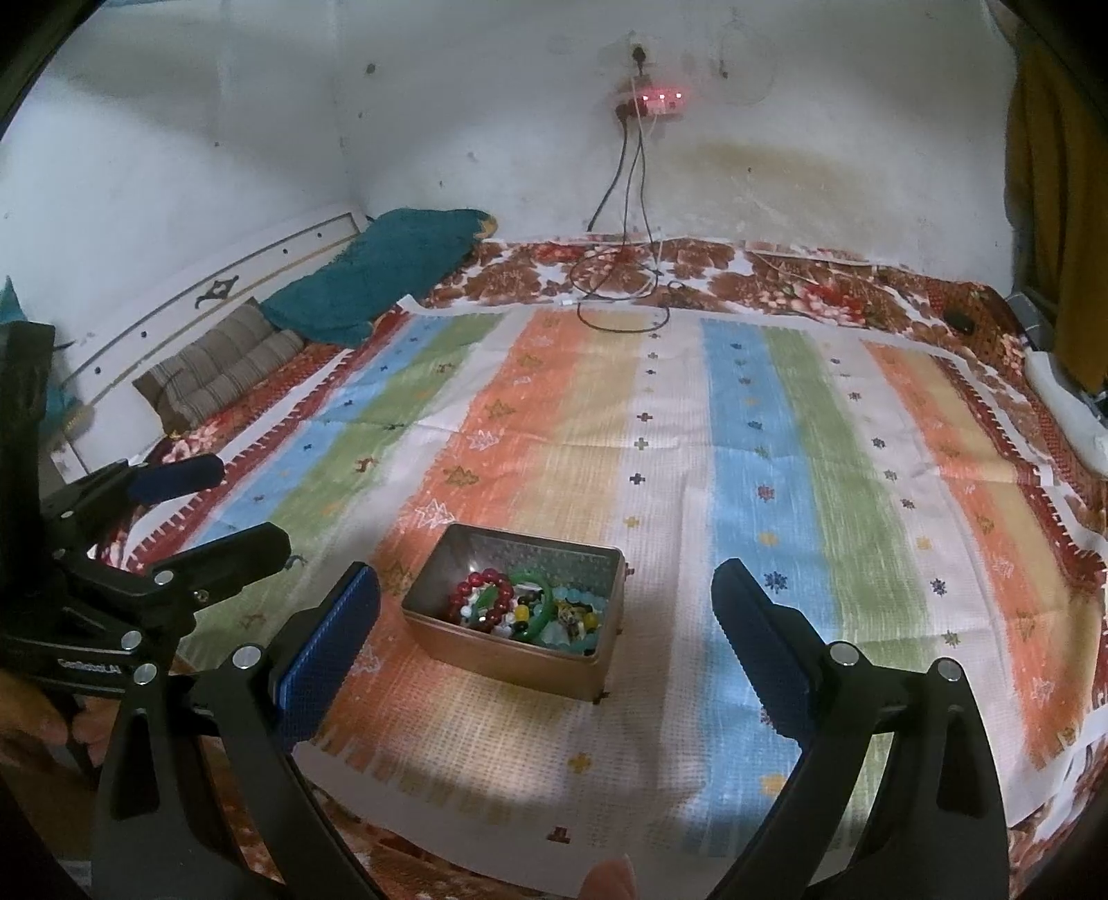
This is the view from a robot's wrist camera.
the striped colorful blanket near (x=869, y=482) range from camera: 0.39 metres
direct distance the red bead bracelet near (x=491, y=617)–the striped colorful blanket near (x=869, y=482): 0.43 metres
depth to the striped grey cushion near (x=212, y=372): 0.66 metres
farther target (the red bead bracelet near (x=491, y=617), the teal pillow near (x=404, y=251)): The teal pillow
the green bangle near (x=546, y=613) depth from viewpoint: 0.32 metres
